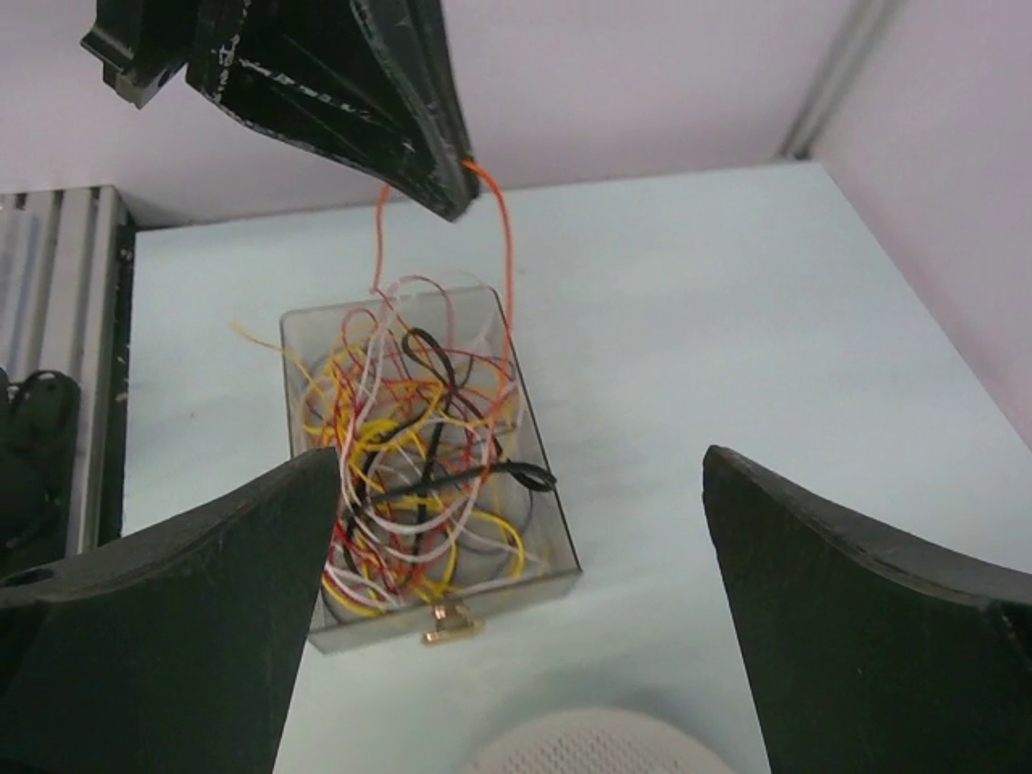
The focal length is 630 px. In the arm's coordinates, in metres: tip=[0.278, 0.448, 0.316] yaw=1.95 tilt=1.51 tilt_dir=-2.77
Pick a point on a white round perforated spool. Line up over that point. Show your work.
White round perforated spool: pixel (586, 740)
Spot straight below the gripper: (467, 693)
Offset right in the picture ≈ 0.059 m
Offset up in the picture ≈ -0.032 m
Picture right, in the arm's axes = (cos(yaw), sin(yaw)) = (cos(1.95), sin(1.95)) = (-0.370, 0.929)
Picture up, in the arm's axes = (-sin(yaw), cos(yaw)) = (-0.929, -0.370)
Move = offset right × picture right + offset up × picture up = 0.059 × (-0.370, 0.929) + (-0.032) × (-0.929, -0.370) = (0.008, 0.067) m
Goal = tip + move = (0.278, 0.448) + (0.008, 0.067) = (0.286, 0.515) m
Distance to move = √(0.008² + 0.067²) = 0.067 m
Lined up before moving (within 0.02 m)? 0.067 ≥ 0.02, so no
